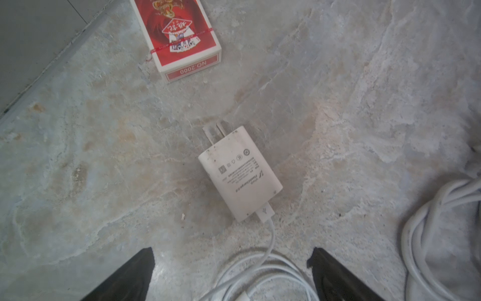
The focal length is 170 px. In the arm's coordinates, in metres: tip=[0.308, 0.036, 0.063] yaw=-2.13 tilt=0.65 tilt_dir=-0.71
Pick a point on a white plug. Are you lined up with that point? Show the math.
White plug: at (240, 173)
Where the gripper would land if lowered straight down: (227, 229)
Offset right in the picture ≈ 0.009 m
Offset up in the picture ≈ 0.044 m
Picture right, in the arm's axes = (cos(yaw), sin(yaw)) = (cos(-2.13), sin(-2.13)) = (-0.531, -0.848)
Picture up, in the arm's axes = (-sin(yaw), cos(yaw)) = (0.848, -0.531)
Move = offset right × picture right + offset up × picture up = 0.009 × (-0.531, -0.848) + 0.044 × (0.848, -0.531) = (0.033, -0.031) m
Goal = tip + move = (0.308, 0.036) + (0.033, -0.031) = (0.341, 0.005) m
Distance to move = √(0.033² + (-0.031)²) = 0.045 m
Lined up (within 0.02 m)? 0.045 ≥ 0.02, so no
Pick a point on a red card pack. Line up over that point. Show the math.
Red card pack: at (179, 34)
Where the gripper would land if lowered straight down: (227, 229)
Offset right in the picture ≈ -0.044 m
Offset up in the picture ≈ 0.160 m
Picture right, in the arm's axes = (cos(yaw), sin(yaw)) = (cos(-2.13), sin(-2.13)) = (-0.531, -0.848)
Picture up, in the arm's axes = (-sin(yaw), cos(yaw)) = (0.848, -0.531)
Move = offset right × picture right + offset up × picture up = -0.044 × (-0.531, -0.848) + 0.160 × (0.848, -0.531) = (0.159, -0.048) m
Goal = tip + move = (0.308, 0.036) + (0.159, -0.048) = (0.467, -0.012) m
Distance to move = √(0.159² + (-0.048)²) = 0.166 m
Lined up before moving (within 0.02 m)? 0.166 ≥ 0.02, so no
